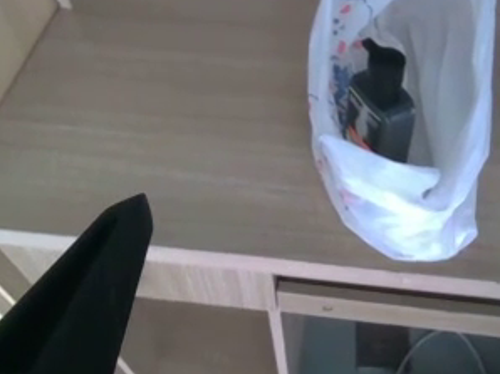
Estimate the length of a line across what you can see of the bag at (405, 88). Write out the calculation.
Real size ≈ 16.0 cm
Endpoints: (308, 83), (491, 93)
Apparent size = √((491 − 308)² + (93 − 83)²) = 183 px
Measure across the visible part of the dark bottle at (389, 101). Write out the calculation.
Real size ≈ 5.8 cm
Endpoints: (349, 93), (413, 106)
Apparent size = √((413 − 349)² + (106 − 93)²) = 65 px
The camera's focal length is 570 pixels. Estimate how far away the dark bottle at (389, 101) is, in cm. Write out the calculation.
Depth = focal length × real size / apparent size = 570 × 5.8 / 65 = 50.9 cm
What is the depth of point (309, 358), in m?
1.19
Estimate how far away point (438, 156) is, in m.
0.52
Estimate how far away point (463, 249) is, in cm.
51.2
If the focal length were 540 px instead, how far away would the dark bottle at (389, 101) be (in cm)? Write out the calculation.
Depth = focal length × real size / apparent size = 540 × 5.8 / 65 = 48.2 cm
